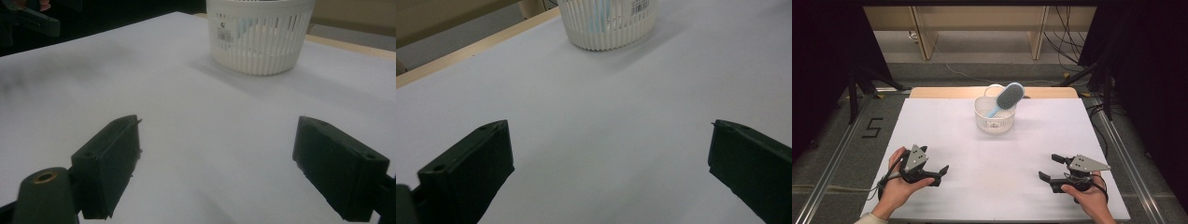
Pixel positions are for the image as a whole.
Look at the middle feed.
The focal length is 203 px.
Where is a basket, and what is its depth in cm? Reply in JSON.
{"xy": [608, 23], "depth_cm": 27.0}
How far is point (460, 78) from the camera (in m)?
0.313
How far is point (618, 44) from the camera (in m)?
0.297
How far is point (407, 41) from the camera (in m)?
1.260
